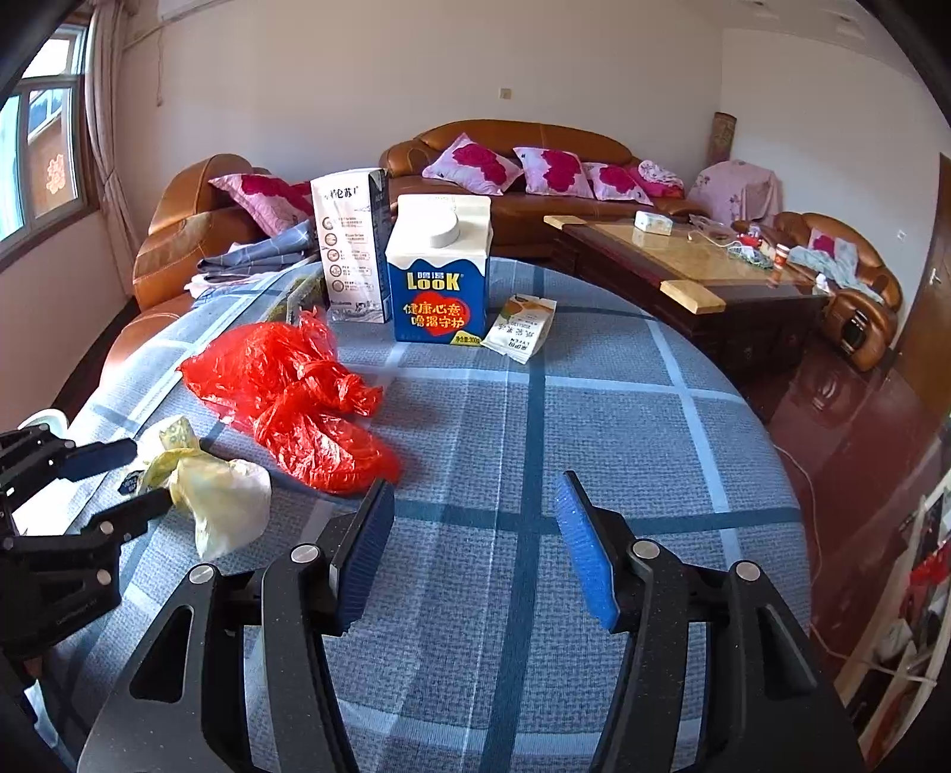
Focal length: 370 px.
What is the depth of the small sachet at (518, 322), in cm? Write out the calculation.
Physical size ≈ 4.1 cm
Edges: (499, 313), (547, 337)
Size in pixels = √((547 − 499)² + (337 − 313)²) = 54 px
Distance = focal length × physical size ÷ size in pixels = 370 × 4.1 ÷ 54 = 28.1 cm
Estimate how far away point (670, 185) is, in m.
2.076
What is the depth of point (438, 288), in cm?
25.5
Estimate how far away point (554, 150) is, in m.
2.009
